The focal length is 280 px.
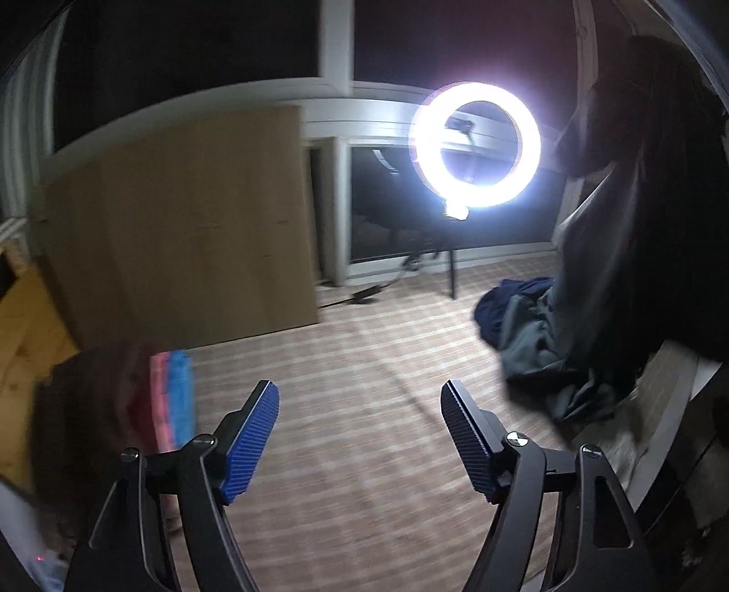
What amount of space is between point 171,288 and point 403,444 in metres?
0.500

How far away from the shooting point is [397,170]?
572 millimetres

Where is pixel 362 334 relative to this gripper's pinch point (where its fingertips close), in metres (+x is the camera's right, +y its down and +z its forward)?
(0.003, 0.018, 0.419)

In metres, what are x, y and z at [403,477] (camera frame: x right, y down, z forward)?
(0.058, 0.231, 0.325)

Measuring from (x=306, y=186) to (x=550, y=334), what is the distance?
1.654 feet

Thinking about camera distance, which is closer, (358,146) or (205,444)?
(205,444)

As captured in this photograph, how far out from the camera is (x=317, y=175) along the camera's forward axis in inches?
20.66

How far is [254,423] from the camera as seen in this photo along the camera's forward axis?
0.276 feet

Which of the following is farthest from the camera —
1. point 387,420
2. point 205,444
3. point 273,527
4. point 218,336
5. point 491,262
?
point 491,262

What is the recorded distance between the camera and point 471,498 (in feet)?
0.955

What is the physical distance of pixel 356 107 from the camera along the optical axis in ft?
1.386

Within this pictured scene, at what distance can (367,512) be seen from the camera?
28.5 cm

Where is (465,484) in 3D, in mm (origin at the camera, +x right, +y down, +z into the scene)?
(143, 244, 309)

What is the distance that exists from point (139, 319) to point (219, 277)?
0.727 ft

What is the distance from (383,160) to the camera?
0.553m

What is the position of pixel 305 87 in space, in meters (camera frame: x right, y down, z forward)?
(-0.099, -0.395, 0.381)

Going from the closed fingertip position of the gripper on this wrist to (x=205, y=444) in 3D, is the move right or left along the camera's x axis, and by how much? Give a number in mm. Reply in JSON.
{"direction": "left", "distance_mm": 46}

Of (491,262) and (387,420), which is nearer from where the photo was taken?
(387,420)

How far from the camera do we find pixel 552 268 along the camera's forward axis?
78.3 centimetres

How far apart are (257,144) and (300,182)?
10.4cm

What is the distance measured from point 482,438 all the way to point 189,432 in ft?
1.312

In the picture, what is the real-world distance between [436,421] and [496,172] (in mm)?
539

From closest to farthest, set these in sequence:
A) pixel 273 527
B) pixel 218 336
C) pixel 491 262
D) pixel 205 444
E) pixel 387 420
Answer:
pixel 205 444 < pixel 273 527 < pixel 387 420 < pixel 218 336 < pixel 491 262

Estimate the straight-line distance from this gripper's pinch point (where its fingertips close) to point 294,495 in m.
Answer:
0.287

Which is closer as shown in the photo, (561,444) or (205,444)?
(205,444)

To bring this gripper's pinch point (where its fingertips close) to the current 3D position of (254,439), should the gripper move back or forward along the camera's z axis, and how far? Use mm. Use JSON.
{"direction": "back", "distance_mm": 49}

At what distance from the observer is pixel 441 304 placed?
2.039 feet
